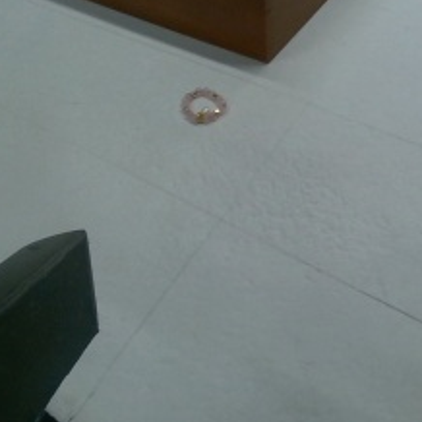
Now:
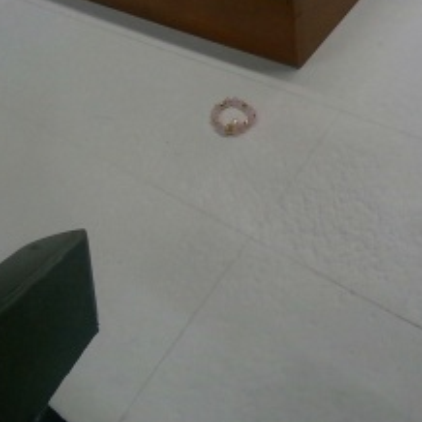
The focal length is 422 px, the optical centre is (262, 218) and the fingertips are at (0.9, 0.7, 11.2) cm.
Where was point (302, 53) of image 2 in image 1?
[271, 49]
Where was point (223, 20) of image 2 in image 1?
[195, 14]
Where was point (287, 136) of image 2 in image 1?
[256, 125]
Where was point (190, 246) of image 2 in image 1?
[160, 228]
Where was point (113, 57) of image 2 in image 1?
[81, 45]
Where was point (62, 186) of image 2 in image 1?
[31, 170]
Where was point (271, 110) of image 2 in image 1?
[241, 101]
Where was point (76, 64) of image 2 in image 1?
[43, 50]
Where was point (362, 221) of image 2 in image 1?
[328, 205]
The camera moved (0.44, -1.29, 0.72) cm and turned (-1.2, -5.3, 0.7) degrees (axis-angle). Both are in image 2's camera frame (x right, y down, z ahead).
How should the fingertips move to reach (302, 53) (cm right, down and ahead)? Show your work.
Same point in image 1: (271, 49)
Lens distortion: small
Without the rotation = (271, 49) rotated by (1.2, 5.3, -0.7) degrees = (308, 37)
Disparity in y = 37 - 53 = -16 px
Pixels from centre = 37 - 218 = -181 px
Depth = (focal length * move down - pixels from centre * move ahead) / disparity = (422 * (-1.29) - (-181) * 0.72) / (-16) = (-544.38 - (-130.32)) / (-16) = -414.06 / (-16) = 25.9 cm
Right of the camera = (x - centre x) * depth / focal length = (302 - 262) * 25.9 / 422 = 2.5 cm
Down from the camera = (y - centre y) * depth / focal length = (53 - 218) * 25.9 / 422 = -10.1 cm
Offset = (right, down, depth) - fingertips = (2.5, -10.1, 25.9) - (0.9, 0.7, 11.2) = (1.6, -10.8, 14.7) cm
Between the fingers? no
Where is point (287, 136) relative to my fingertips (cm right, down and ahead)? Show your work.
Same point in image 1: (256, 125)
Lens distortion: small
Without the rotation = (256, 125) rotated by (1.2, 5.3, -0.7) degrees = (294, 115)
Disparity in y = 115 - 136 = -21 px
Pixels from centre = 115 - 218 = -103 px
Depth = (focal length * move down - pixels from centre * move ahead) / disparity = (422 * (-1.29) - (-103) * 0.72) / (-21) = (-544.38 - (-74.16)) / (-21) = -470.22 / (-21) = 22.4 cm
Right of the camera = (x - centre x) * depth / focal length = (287 - 262) * 22.4 / 422 = 1.3 cm
Down from the camera = (y - centre y) * depth / focal length = (136 - 218) * 22.4 / 422 = -4.4 cm
Offset = (right, down, depth) - fingertips = (1.3, -4.4, 22.4) - (0.9, 0.7, 11.2) = (0.4, -5.1, 11.2) cm
Between the fingers? no
